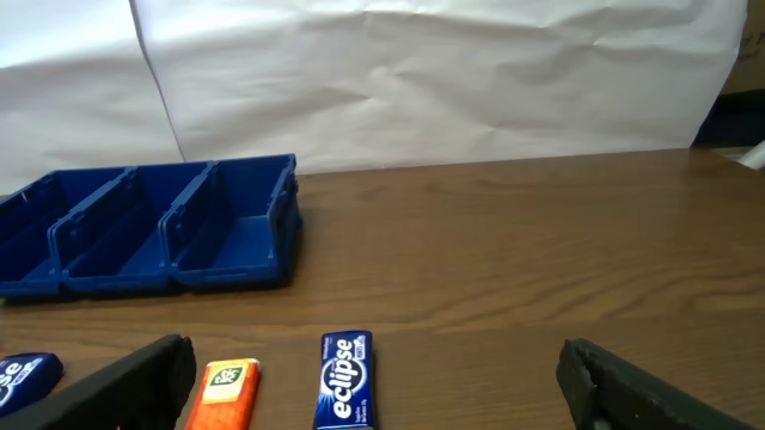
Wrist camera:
Distance from the claw tips to the blue packet at pixel <32, 369> is estimated at 0.32 m.
The approach depth from the fingertips to the blue pack at pixel <347, 405> is about 0.09 m.
With respect to the fingers, the blue pack at pixel <347, 405> is located on the left.
To be aimed dead at the blue pack at pixel <347, 405>, I should move in my camera view down.
